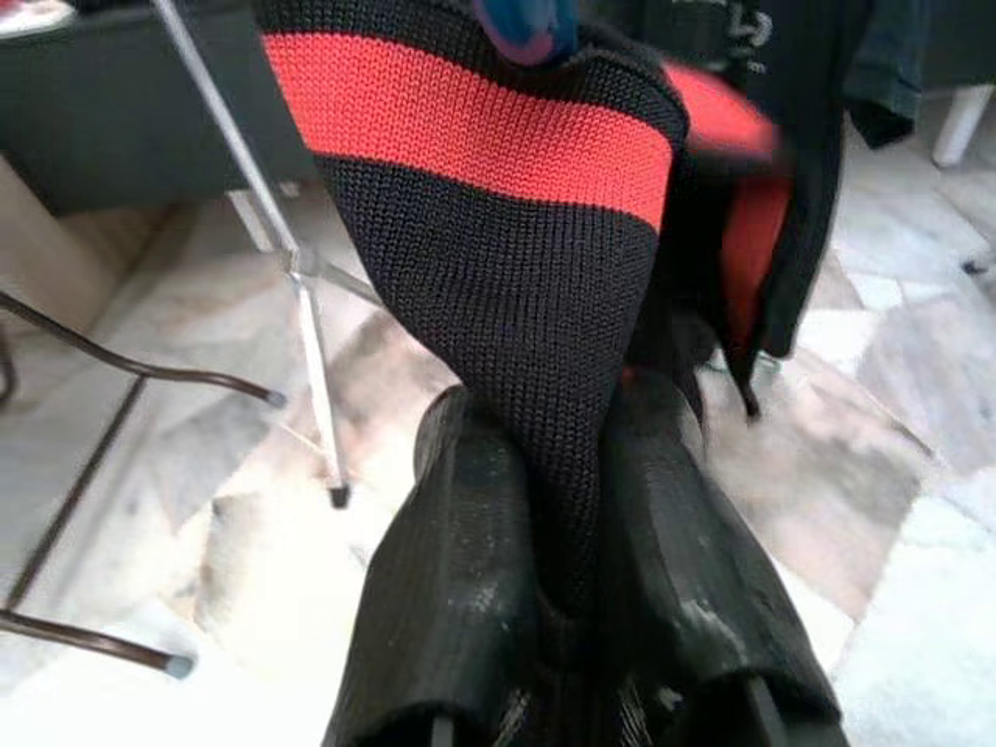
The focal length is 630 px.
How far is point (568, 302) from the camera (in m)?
0.07
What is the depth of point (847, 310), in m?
1.07
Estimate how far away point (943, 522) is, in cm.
81.4
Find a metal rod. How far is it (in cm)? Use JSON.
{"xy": [16, 623], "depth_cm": 76.2}
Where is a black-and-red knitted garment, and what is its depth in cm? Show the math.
Pixel: (500, 190)
Endpoints: (399, 319), (666, 186)
Size in the image = sqrt((666 - 399)^2 + (319 - 186)^2) = 298 px
Real size: about 3.7 cm
Distance from the camera = focal length * real size / size in the image = 630 * 3.7 / 298 = 7.8 cm
